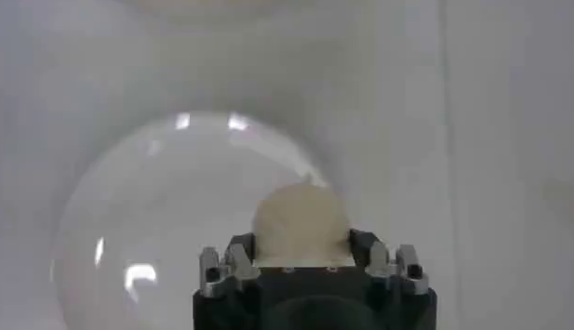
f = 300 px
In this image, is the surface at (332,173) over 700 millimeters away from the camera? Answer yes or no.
No
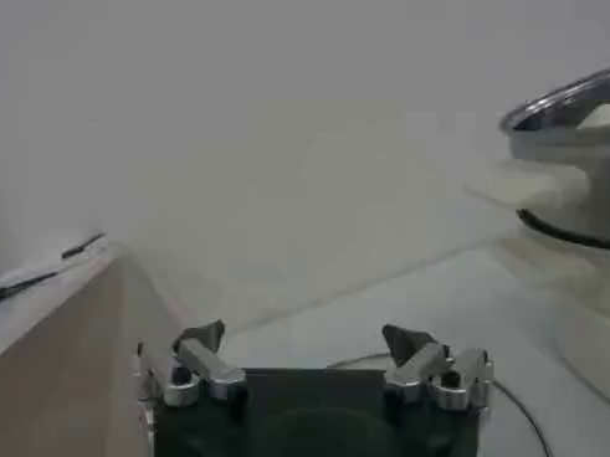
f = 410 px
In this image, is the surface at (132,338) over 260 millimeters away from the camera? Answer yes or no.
Yes
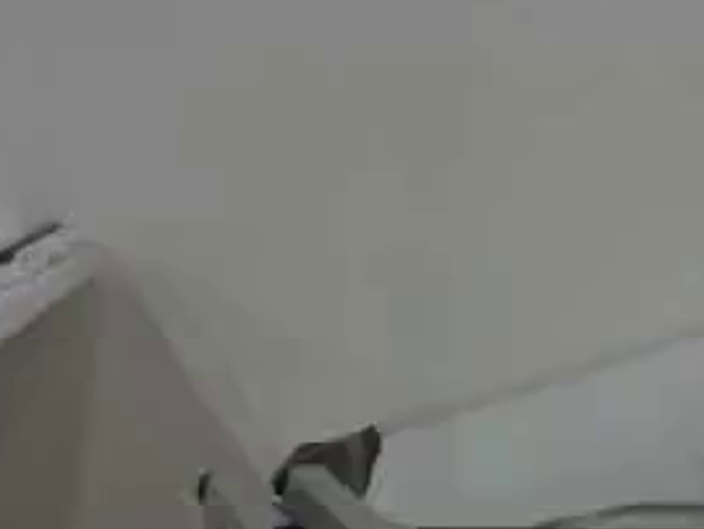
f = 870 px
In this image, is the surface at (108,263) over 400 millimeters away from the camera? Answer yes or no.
Yes
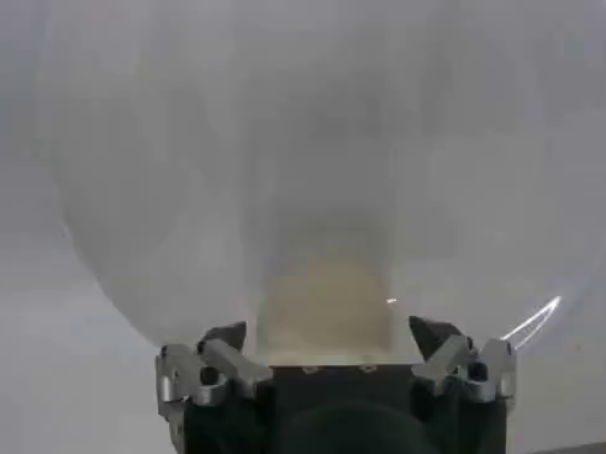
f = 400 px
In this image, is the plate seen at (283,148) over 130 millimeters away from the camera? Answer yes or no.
Yes
